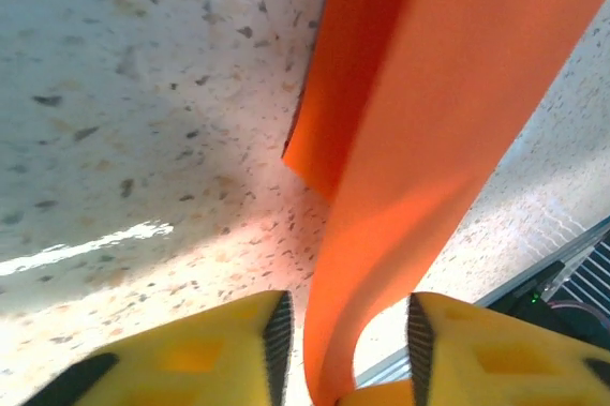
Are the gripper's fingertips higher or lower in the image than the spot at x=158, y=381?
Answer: higher
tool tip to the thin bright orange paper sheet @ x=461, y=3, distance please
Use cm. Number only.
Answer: 7.2
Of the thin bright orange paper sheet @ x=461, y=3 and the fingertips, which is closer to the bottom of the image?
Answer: the fingertips
